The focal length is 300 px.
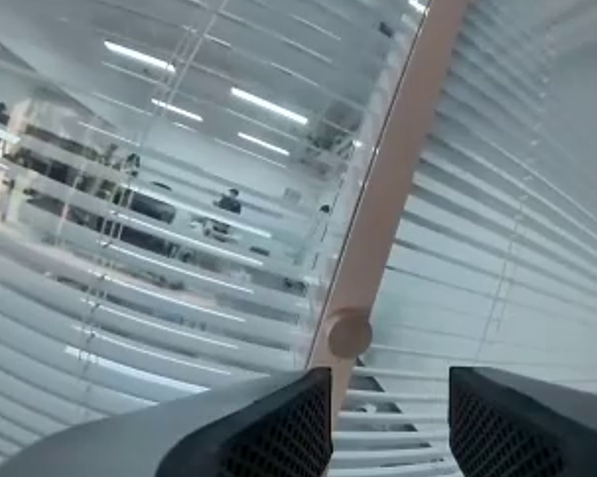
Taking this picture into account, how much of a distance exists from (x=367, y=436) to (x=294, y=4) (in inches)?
13.17

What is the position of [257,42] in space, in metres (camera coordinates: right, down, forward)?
(-0.033, -0.126, 0.178)

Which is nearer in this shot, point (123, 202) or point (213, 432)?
point (213, 432)

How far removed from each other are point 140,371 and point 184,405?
13.8 cm

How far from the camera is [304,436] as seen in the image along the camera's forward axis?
8.2 centimetres

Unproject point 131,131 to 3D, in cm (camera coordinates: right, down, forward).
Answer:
(-10.3, -6.2, 17.3)

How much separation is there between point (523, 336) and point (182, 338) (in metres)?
0.31

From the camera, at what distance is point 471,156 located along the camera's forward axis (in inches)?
8.48

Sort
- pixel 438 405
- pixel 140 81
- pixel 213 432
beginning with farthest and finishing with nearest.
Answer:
pixel 438 405
pixel 140 81
pixel 213 432

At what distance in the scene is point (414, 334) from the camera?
21.9 cm

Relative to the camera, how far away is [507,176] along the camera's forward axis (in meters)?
0.23

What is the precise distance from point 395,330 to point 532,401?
17.0 cm

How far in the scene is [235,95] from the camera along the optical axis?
0.18 m

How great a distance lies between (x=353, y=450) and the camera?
21.8 centimetres

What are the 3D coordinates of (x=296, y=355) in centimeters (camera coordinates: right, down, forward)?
(-0.3, 7.7, 19.4)

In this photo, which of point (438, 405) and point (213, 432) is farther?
point (438, 405)

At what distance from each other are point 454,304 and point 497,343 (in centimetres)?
7.7

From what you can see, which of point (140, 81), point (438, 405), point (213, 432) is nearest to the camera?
point (213, 432)

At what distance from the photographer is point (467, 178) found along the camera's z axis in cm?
21.7

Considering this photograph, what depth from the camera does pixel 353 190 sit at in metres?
0.19

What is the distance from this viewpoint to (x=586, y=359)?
27.0 centimetres

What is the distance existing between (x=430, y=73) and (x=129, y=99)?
7.77 inches

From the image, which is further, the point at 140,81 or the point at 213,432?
the point at 140,81
